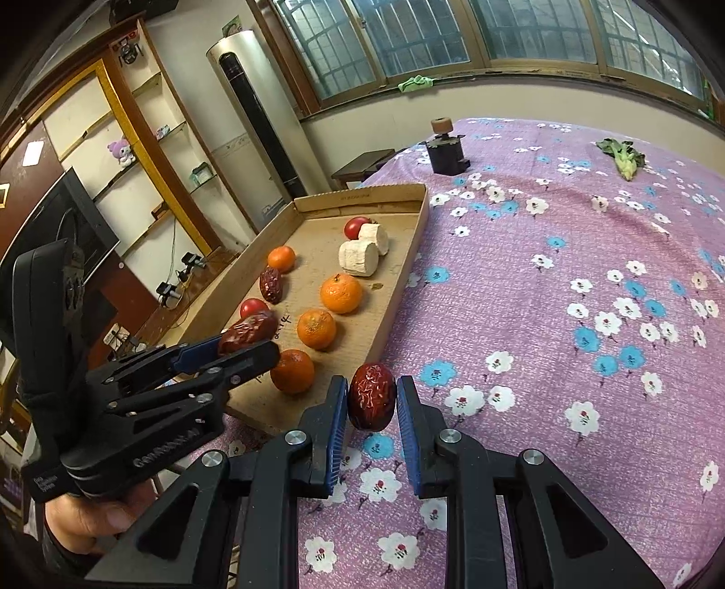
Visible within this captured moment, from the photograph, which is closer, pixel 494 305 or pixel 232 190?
pixel 494 305

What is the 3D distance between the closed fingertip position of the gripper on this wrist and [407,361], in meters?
0.08

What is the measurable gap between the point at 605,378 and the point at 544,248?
0.460 feet

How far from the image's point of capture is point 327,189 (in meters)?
1.96

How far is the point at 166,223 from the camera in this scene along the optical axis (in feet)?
4.93

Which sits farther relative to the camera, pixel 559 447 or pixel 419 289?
pixel 419 289

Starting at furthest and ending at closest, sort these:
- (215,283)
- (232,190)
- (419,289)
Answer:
(232,190)
(215,283)
(419,289)

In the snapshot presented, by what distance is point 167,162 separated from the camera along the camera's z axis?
127.6 cm

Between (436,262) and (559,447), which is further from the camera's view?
(436,262)

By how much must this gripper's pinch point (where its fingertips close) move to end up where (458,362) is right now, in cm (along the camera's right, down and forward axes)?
(6.1, -0.1, 5.7)

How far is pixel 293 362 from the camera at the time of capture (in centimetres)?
19.6

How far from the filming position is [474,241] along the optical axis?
0.877 feet

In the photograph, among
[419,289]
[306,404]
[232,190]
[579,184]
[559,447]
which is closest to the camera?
[559,447]

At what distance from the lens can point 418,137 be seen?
1376 millimetres

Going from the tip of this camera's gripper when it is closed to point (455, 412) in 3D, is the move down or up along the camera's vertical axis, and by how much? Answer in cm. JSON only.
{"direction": "down", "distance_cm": 2.7}

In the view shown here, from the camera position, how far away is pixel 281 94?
1414mm

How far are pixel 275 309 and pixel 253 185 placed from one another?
2.02 m

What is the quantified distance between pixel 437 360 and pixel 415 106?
5.135 ft

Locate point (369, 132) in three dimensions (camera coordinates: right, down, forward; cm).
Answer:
(-0.1, -116.2, 153.3)

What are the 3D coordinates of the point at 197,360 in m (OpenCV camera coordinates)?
(-0.116, 0.032, 0.161)

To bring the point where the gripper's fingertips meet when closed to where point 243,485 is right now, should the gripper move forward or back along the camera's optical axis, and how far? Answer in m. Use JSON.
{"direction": "back", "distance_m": 0.068}

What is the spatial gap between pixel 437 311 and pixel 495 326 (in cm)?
5.1

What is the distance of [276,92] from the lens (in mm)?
1375

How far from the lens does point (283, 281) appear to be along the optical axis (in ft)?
1.01

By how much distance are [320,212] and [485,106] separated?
4.011 ft

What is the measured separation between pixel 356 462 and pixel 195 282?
1875mm

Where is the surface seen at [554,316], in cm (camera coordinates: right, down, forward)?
(14.0, 0.3, 17.9)
